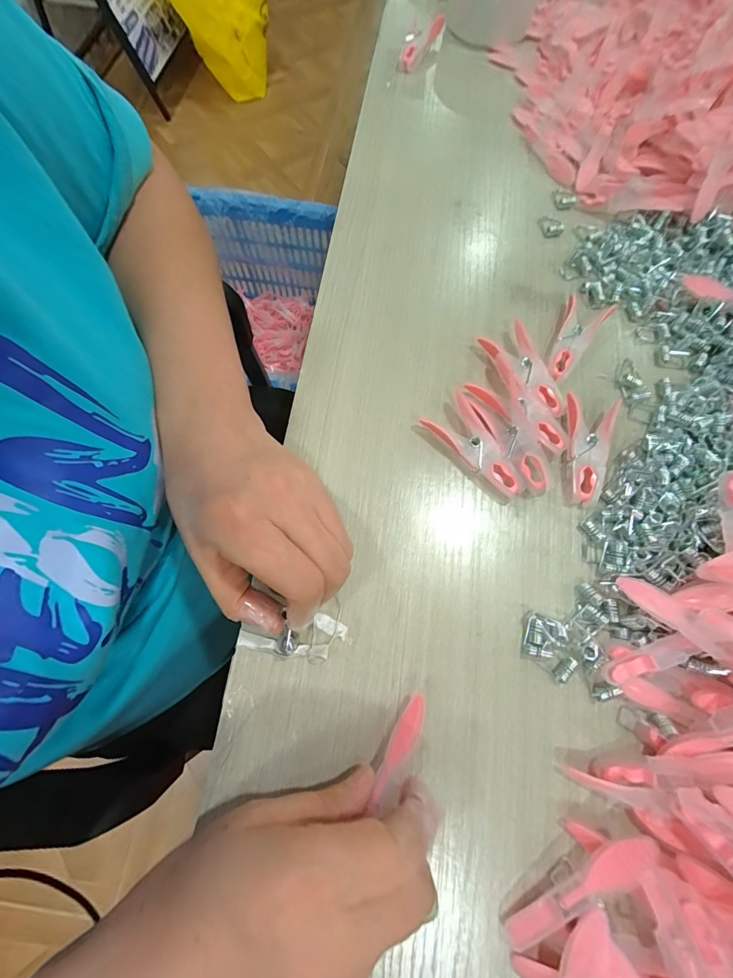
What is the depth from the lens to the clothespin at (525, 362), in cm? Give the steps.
Edges: (479, 337), (558, 416)
Physical size across the line of sight ≈ 8.1 cm
Size in the image = √((558 − 479)² + (416 − 337)²) = 112 px
Focal length ≈ 370 px
Distance from the camera = focal length × physical size ÷ size in the image = 370 × 8.1 ÷ 112 = 26.8 cm
